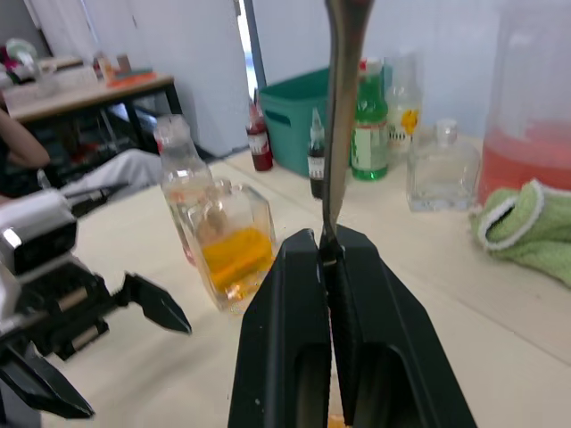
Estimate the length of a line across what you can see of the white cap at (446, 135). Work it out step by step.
Real span ≈ 3.3 cm
Edges: (446, 119), (446, 144)
Apparent span = 144 - 119 = 25 px
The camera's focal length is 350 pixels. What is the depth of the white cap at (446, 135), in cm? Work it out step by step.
Depth = focal length * real span / apparent span = 350 * 3.3 / 25 = 46.2 cm
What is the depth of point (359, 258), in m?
0.07
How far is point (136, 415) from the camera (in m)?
0.31
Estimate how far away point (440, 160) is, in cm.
48.2
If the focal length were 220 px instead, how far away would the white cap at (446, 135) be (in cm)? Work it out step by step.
Depth = focal length * real span / apparent span = 220 * 3.3 / 25 = 29.0 cm
